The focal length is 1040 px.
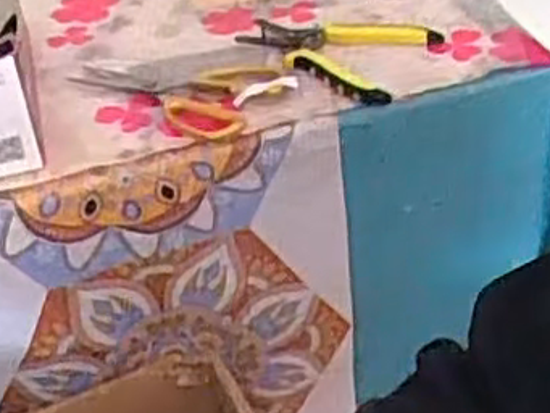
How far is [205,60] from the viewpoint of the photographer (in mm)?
873

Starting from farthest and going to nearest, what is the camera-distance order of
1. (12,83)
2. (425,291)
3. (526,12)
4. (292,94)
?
(526,12)
(425,291)
(292,94)
(12,83)

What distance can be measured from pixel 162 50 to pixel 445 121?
0.823ft

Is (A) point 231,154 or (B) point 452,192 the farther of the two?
(B) point 452,192

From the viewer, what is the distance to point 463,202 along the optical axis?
87.7 centimetres

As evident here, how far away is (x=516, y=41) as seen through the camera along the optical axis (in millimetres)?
853

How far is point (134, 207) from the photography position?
0.778 metres

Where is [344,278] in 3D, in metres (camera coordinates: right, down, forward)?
(0.059, 0.061, 0.891)

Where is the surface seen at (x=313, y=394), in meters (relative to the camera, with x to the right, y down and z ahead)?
(0.035, 0.171, 0.952)

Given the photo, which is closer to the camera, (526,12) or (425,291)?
(425,291)

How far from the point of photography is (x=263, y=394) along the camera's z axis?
949 mm

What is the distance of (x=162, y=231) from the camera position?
801 mm

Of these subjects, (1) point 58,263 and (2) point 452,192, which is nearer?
(1) point 58,263

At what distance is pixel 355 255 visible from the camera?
2.906 ft

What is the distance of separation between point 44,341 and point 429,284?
335 mm

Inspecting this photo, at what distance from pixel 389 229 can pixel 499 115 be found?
0.132m

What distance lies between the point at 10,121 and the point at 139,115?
0.109m

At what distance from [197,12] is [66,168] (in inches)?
9.28

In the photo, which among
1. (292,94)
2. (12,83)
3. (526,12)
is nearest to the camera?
(12,83)

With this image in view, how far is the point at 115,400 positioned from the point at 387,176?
0.950ft

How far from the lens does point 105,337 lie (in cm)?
83.7

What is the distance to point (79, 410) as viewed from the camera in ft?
2.823

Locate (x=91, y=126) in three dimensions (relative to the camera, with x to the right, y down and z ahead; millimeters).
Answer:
(-142, -62, 810)
